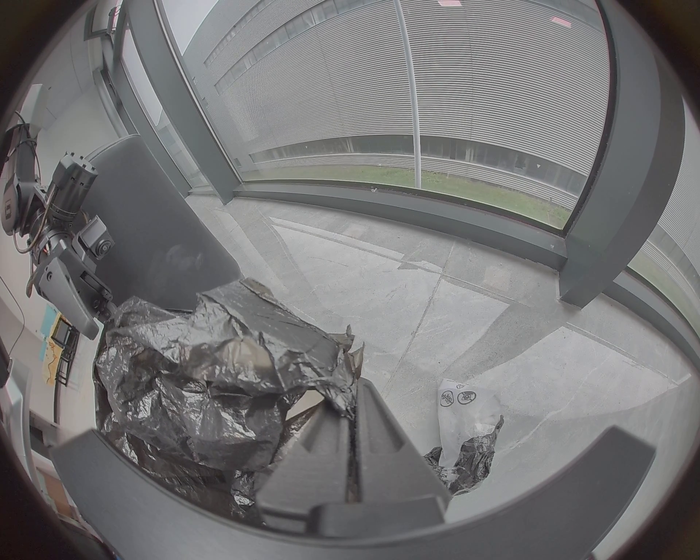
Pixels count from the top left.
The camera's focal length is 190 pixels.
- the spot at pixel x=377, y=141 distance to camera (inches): 15.4
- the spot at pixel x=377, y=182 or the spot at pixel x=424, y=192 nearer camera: spot at pixel x=424, y=192
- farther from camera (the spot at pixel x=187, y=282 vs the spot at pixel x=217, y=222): spot at pixel x=217, y=222
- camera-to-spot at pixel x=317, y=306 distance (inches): 14.8
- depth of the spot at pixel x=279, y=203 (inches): 27.1
